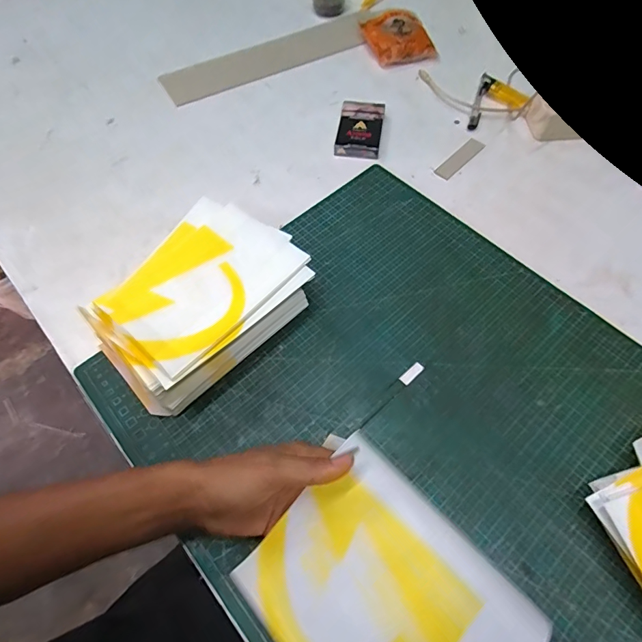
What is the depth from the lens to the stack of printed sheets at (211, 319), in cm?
43.5
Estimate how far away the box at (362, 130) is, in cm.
58.8
